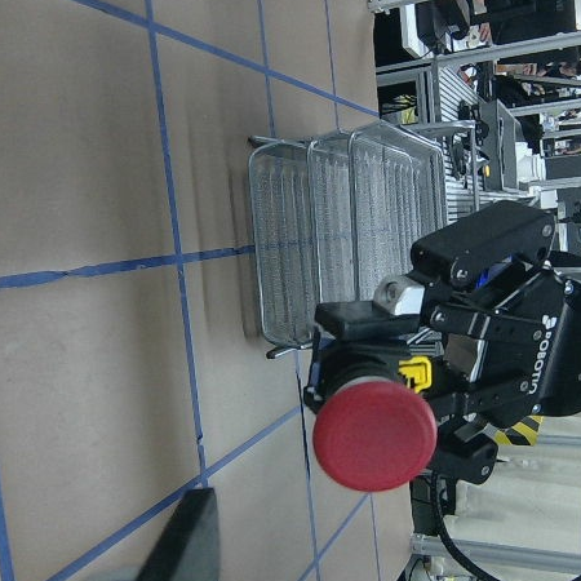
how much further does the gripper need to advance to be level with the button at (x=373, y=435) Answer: 2.1 inches.
